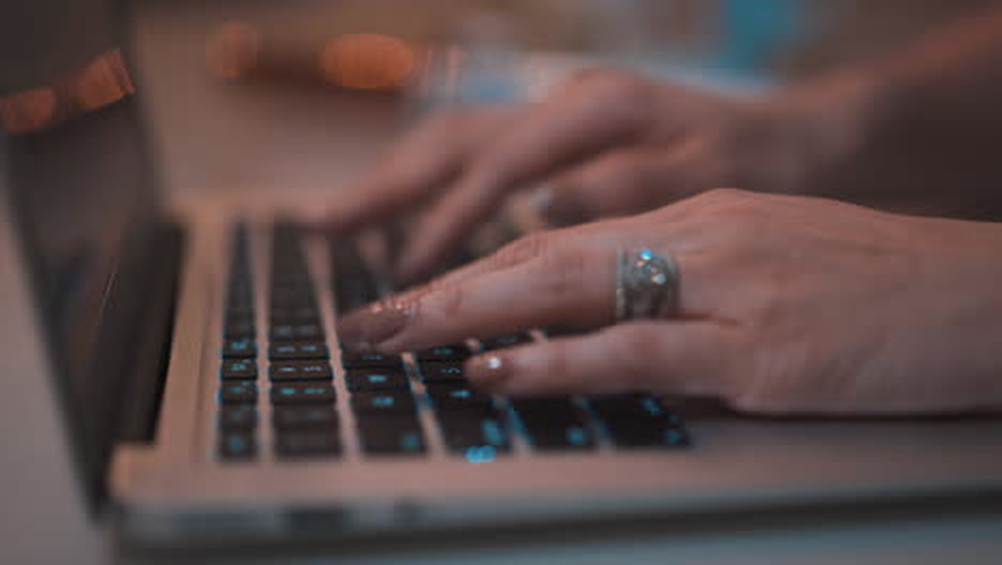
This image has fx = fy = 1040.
I need to know which of the keyboard key @ (x=639, y=422) and the laptop hinge is farther from the camera.
[1] the keyboard key [2] the laptop hinge
2

For this image, determine the depth of the silver ring.
[1] 11.7 cm [2] 25.6 cm [3] 56.3 cm
2

From the camera, how far is the spot at pixel (x=478, y=435)?
[1] 37.1 cm [2] 23.8 cm [3] 57.7 cm
2

Give me the range from the camera to the laptop keyboard.
[1] 51.3 cm [2] 101.2 cm [3] 26.0 cm
3

Tell me the distance from the camera to the spot at pixel (x=889, y=148).
[1] 24.5 cm [2] 42.1 cm [3] 14.3 cm
2

At what distance from the camera does the spot at pixel (x=801, y=334) appear?
[1] 97.7 cm [2] 39.3 cm [3] 24.9 cm [4] 61.9 cm
3

Check whether the distance from the camera to the spot at pixel (x=859, y=227) is below 10 cm.
[1] No [2] Yes
1

